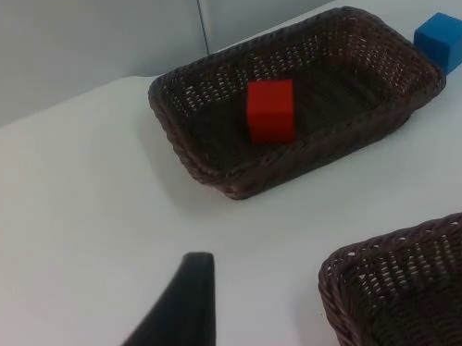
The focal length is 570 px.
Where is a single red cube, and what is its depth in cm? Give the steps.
Pixel: (271, 111)
Endpoints: (270, 80), (270, 142)
Span in pixels = 142 - 80 = 62 px
True span ~ 7.0 cm
Depth = focal length * true span / span in pixels = 570 * 7.0 / 62 = 64.4 cm
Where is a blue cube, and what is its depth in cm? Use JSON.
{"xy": [445, 41], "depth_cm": 67.3}
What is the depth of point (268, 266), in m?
0.544
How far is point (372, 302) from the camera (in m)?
0.486
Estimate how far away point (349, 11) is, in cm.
70.9
